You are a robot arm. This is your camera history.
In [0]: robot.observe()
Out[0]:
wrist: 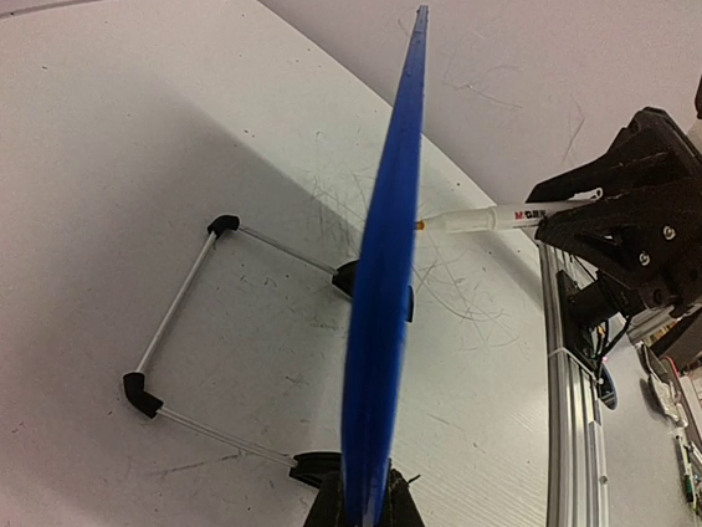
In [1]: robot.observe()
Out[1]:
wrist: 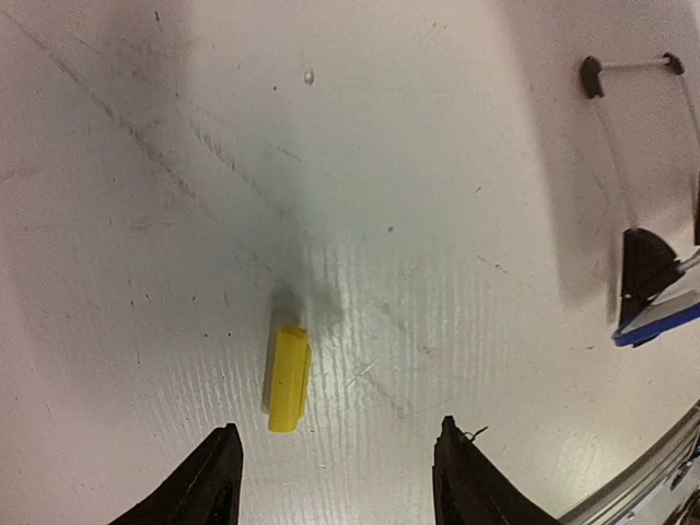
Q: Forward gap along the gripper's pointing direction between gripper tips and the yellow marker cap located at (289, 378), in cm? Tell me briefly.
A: Roughly 4.1 cm ahead of the tips.
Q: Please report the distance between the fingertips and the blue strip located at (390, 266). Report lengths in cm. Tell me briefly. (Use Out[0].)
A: The blue strip located at (390, 266) is 6.9 cm away.
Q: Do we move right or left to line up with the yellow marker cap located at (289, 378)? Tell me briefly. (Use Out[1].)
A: It's left for the yellow marker cap located at (289, 378).
